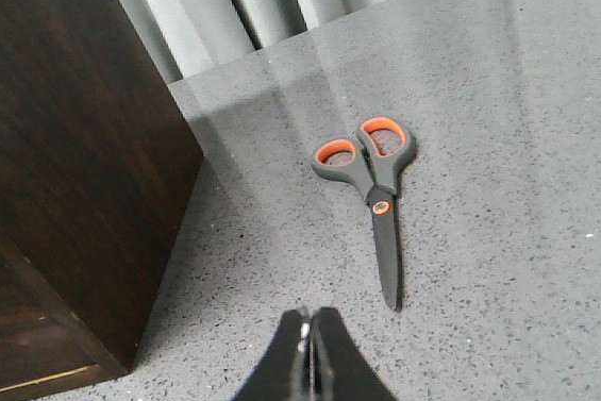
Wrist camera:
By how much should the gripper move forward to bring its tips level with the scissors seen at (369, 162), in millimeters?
281 mm

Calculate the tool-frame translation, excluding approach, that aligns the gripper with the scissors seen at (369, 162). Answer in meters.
Right by 0.050 m; down by 0.037 m

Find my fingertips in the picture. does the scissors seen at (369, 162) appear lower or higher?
Higher

